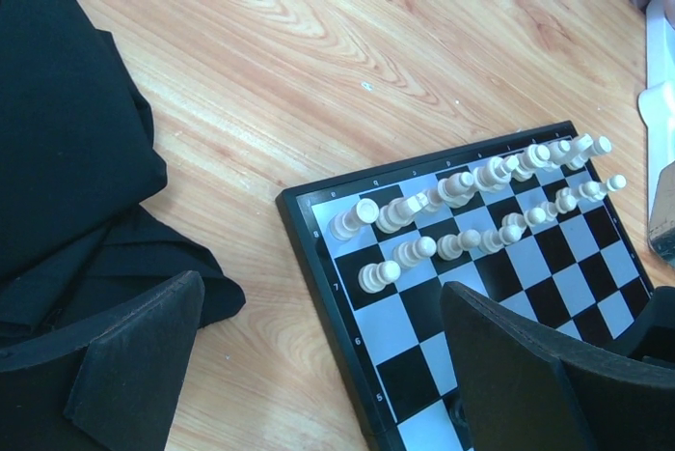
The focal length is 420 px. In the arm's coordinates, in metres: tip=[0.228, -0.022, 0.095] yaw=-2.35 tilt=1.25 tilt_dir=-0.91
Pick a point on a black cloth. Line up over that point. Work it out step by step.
Black cloth: pixel (37, 245)
Where the gripper would land: (261, 321)
Error right in the image ~ -0.102 m
Error up in the image ~ 0.017 m
Image right, in the arm's axes = (cos(yaw), sin(yaw)) = (cos(-2.35), sin(-2.35)) = (-0.703, -0.711)
Image up, in the arm's axes = (-sin(yaw), cos(yaw)) = (0.711, -0.703)
Move = error right * image right + error up * image up = -0.102 * (-0.703, -0.711) + 0.017 * (0.711, -0.703) = (0.084, 0.061) m
Target = tip + move = (0.228, -0.022) + (0.084, 0.061) = (0.312, 0.039) m
Length of the move = sqrt(0.084**2 + 0.061**2) = 0.104 m
Lined up already (within 0.02 m)? 0.104 >= 0.02, so no
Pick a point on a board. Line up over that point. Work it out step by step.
Board: pixel (565, 277)
Where the gripper would land: (261, 321)
Error right in the image ~ 0.217 m
Error up in the image ~ 0.045 m
Image right, in the arm's axes = (cos(yaw), sin(yaw)) = (cos(-2.35), sin(-2.35)) = (-0.703, -0.711)
Image up, in the arm's axes = (-sin(yaw), cos(yaw)) = (0.711, -0.703)
Move = error right * image right + error up * image up = 0.217 * (-0.703, -0.711) + 0.045 * (0.711, -0.703) = (-0.121, -0.186) m
Target = tip + move = (0.228, -0.022) + (-0.121, -0.186) = (0.107, -0.208) m
Length of the move = sqrt((-0.121)**2 + (-0.186)**2) = 0.222 m
Lined up already (within 0.02 m)? 0.222 >= 0.02, so no
